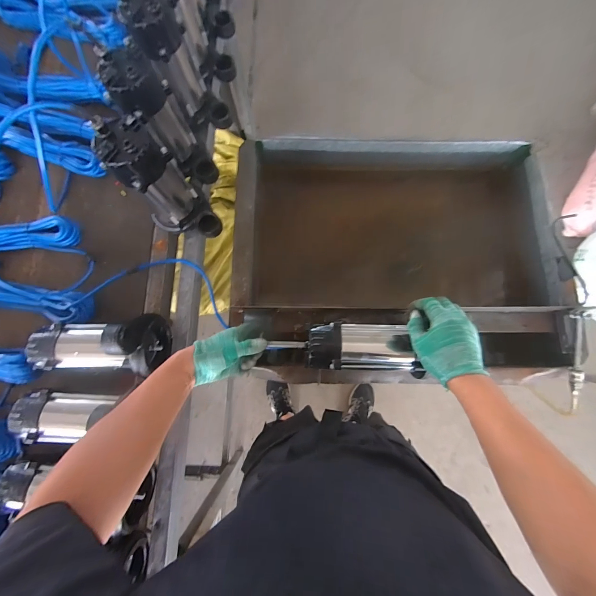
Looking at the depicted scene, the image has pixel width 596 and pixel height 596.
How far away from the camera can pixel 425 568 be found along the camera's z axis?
0.220 m

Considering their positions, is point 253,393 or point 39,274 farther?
point 253,393

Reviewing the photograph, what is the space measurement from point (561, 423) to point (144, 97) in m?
2.103

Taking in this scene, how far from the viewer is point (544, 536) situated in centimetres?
29.7

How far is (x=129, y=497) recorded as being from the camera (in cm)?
34.6

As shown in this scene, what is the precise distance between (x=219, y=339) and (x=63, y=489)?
10.04 inches

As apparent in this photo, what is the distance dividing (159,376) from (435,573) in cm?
38.2

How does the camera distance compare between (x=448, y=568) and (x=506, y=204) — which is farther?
(x=506, y=204)

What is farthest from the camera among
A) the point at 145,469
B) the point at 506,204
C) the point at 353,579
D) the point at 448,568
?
the point at 506,204

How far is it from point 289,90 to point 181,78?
4.521 feet

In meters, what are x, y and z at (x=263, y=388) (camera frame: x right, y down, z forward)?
(-0.159, 0.418, 1.336)

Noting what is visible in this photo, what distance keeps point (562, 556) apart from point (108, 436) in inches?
19.61

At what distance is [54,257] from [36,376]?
0.279m

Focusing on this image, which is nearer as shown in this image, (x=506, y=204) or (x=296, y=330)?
(x=296, y=330)

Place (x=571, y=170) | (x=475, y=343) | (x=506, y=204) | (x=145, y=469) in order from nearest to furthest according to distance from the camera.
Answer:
(x=145, y=469), (x=475, y=343), (x=506, y=204), (x=571, y=170)

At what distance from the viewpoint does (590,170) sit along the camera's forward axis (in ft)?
4.492

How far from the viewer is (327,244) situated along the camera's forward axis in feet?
2.737

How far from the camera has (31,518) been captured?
0.881ft

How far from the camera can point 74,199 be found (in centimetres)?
69.1

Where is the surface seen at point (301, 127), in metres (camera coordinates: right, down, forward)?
(0.022, -1.101, 1.858)

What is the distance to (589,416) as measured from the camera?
1.369m

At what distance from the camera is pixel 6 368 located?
55.4 centimetres

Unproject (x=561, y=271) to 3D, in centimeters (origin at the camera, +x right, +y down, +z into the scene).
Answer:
(58.6, -5.8, 63.9)
